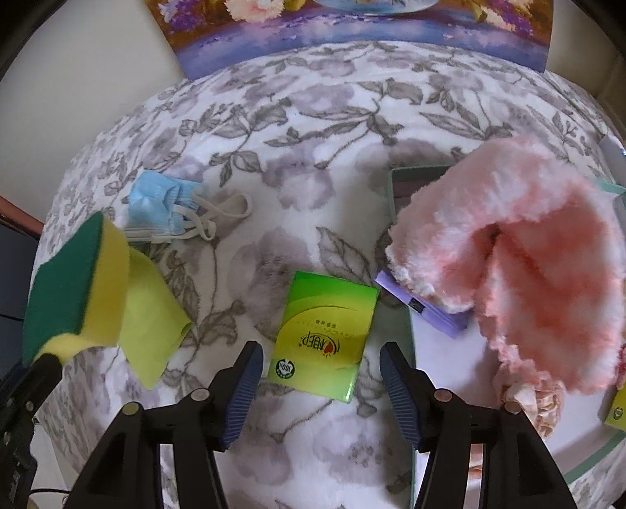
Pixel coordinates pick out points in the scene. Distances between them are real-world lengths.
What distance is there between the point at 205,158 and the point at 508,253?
24.8cm

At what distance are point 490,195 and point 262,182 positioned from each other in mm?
165

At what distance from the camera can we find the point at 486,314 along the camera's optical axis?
0.073 m

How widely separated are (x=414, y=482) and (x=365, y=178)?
0.207 metres

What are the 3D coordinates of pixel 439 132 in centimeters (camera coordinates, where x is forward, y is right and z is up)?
(17.6, 10.6, 10.6)

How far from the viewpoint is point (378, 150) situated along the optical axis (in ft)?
0.591

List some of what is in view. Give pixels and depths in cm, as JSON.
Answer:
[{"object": "pink fluffy cloth", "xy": [531, 257], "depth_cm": 7.2}, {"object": "tray", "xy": [454, 365], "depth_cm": 12.0}, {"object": "yellow cloth", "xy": [151, 319], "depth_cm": 17.3}, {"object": "green packet", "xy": [327, 343], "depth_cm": 12.0}]

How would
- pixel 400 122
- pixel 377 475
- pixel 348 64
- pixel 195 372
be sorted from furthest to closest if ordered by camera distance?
pixel 348 64 → pixel 400 122 → pixel 195 372 → pixel 377 475

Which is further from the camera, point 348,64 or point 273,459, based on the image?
point 348,64

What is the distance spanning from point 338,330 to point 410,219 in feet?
0.211

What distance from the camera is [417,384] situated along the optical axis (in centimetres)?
7.5

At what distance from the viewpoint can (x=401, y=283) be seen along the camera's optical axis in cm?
9.6

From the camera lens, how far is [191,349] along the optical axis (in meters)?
0.161

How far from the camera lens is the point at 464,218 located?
71 mm

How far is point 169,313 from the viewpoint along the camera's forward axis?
0.559ft

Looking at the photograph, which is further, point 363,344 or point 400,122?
point 400,122

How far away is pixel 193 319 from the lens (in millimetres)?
168

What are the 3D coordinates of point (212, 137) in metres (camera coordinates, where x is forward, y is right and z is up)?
(0.212, -0.097, 0.115)
